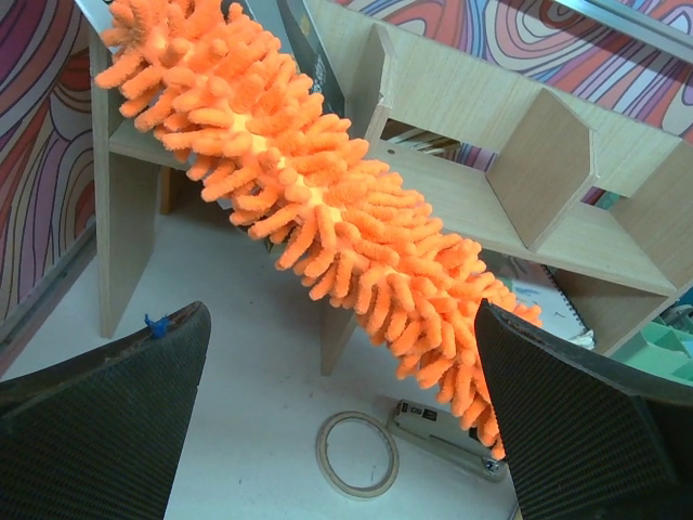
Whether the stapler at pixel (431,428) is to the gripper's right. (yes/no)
yes
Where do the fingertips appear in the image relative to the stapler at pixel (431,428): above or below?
above
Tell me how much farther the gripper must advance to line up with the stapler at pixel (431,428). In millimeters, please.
around 77 millimeters
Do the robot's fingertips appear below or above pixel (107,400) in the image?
above
